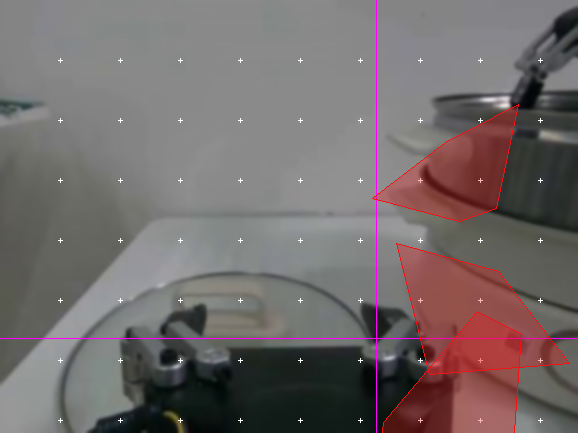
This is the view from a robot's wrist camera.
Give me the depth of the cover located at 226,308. 35.0 centimeters
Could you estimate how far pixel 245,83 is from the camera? 63.2 centimeters
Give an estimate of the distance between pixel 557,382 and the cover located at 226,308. 26.2 centimeters
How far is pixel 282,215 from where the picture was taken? 71.0 centimeters
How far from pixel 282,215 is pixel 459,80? 36.5 centimeters
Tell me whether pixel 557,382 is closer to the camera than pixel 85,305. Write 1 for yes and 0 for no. 1
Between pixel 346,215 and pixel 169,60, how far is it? 40.1 centimeters
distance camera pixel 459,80 63.5 centimeters
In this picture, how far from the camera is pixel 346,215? 70.8 centimeters
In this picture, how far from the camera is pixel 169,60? 61.8 centimeters
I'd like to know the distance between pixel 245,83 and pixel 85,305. 41.2 centimeters
